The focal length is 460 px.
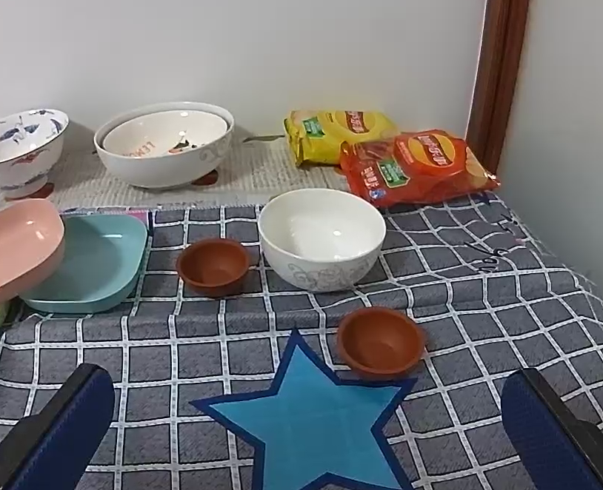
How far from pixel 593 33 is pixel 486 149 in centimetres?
32.2

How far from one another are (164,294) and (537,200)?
590 mm

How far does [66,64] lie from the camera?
0.60m

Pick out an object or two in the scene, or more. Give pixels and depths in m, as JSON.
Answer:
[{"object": "blue star", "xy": [311, 427], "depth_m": 0.321}]

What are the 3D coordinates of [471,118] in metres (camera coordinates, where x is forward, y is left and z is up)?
(0.780, -0.314, 0.235)

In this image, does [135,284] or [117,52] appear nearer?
[135,284]

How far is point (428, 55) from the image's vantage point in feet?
2.30

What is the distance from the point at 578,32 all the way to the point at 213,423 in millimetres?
663

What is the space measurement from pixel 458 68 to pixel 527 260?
425 millimetres

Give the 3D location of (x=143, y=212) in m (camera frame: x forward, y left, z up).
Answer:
(0.522, 0.189, 0.038)

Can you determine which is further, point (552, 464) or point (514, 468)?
point (514, 468)

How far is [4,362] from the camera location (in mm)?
337

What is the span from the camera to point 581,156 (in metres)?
0.56

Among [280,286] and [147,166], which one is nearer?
[280,286]

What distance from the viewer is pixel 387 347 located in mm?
375

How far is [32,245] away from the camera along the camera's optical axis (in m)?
0.42

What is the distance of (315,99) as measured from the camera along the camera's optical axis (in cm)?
71.8

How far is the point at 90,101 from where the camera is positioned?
64.3cm
